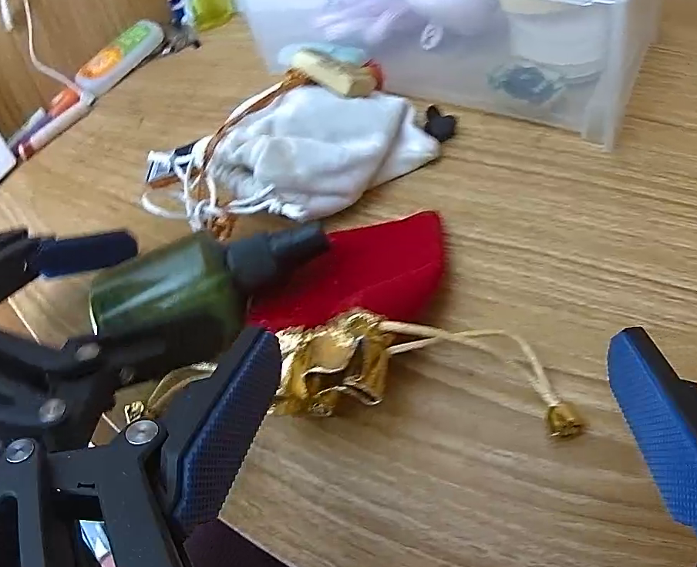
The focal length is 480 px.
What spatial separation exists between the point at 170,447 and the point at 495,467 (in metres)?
0.094

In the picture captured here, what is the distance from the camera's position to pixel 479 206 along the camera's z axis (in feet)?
0.642

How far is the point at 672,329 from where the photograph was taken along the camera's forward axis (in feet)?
0.444

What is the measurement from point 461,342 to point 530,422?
37 mm

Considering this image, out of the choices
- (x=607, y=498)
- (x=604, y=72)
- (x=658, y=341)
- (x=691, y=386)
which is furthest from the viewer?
(x=604, y=72)

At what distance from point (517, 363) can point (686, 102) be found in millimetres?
187

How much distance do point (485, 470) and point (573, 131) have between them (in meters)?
0.169

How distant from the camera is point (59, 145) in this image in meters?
0.370

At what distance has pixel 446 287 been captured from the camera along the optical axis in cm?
17.5

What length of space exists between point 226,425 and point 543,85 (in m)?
0.194

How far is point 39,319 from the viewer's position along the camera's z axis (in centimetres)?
22.8

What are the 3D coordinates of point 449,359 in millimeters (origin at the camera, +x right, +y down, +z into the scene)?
(33, 26, 157)

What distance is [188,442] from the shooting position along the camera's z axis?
77 millimetres

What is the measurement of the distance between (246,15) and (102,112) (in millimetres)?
191

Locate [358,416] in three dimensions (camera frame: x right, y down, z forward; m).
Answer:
(0.002, 0.044, 0.154)

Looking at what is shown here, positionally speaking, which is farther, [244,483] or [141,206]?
[141,206]

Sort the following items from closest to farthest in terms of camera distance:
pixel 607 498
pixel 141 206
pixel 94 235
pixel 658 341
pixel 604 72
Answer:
1. pixel 607 498
2. pixel 658 341
3. pixel 604 72
4. pixel 94 235
5. pixel 141 206

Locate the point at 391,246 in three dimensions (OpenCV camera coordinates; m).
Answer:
(0.017, -0.014, 0.184)

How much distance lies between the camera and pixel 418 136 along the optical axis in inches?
8.55

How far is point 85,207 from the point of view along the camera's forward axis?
28.6cm

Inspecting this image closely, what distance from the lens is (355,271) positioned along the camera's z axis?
0.179 meters

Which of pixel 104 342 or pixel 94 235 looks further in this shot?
pixel 94 235

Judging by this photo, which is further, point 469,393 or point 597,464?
point 469,393
